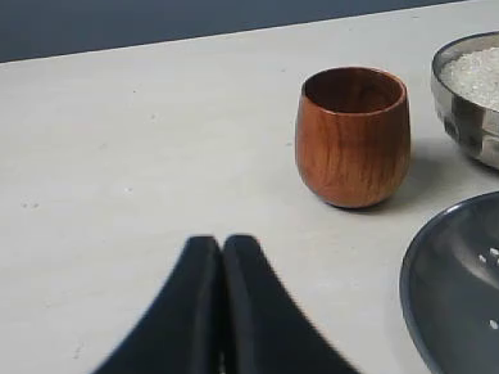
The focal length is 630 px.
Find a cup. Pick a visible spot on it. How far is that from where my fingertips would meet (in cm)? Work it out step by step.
Where the fingertips would meet: pixel (222, 283), depth: about 12.0 cm
Cup: pixel (339, 138), depth: about 38.0 cm
Ahead = object depth - fingertip depth = 38.0 - 12.0 = 26.0 cm
Right of the fingertips: about 7.4 cm
Down from the fingertips: about -1.8 cm
Distance = sqrt(ahead^2 + right^2 + down^2) = sqrt(26.0^2 + 7.4^2 + (-1.8)^2) = 27.1 cm
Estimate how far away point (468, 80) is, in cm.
45.2
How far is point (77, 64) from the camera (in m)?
0.66
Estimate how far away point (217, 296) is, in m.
0.09
